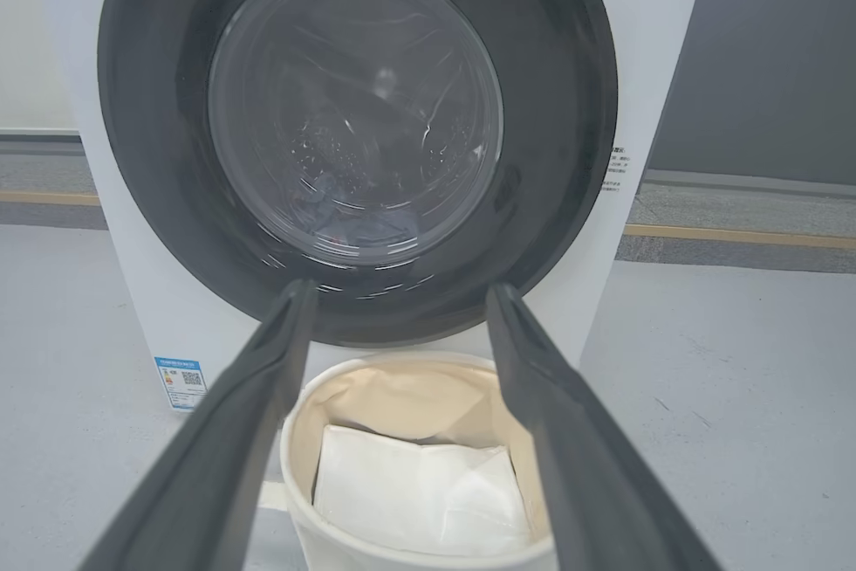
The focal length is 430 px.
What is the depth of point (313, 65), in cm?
46.5
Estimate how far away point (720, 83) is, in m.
1.42
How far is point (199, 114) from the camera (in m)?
0.47
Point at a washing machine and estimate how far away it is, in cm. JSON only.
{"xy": [368, 109], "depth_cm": 48.8}
